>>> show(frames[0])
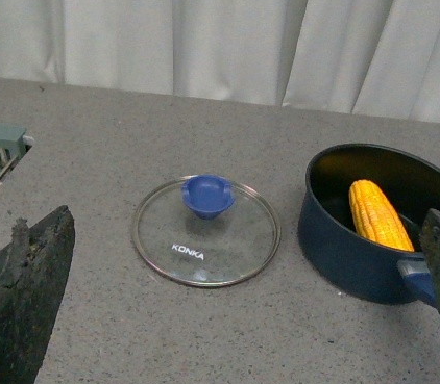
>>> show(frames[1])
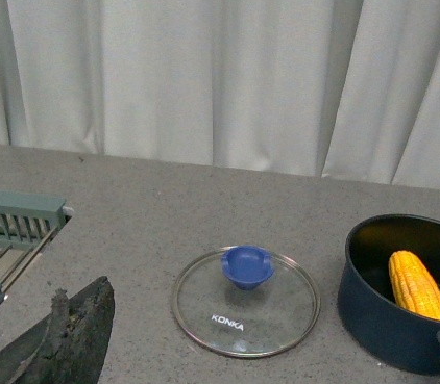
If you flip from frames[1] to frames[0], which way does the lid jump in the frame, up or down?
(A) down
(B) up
(B)
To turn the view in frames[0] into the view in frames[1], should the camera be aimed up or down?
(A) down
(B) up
(B)
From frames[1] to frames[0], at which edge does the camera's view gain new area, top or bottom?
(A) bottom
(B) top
(A)
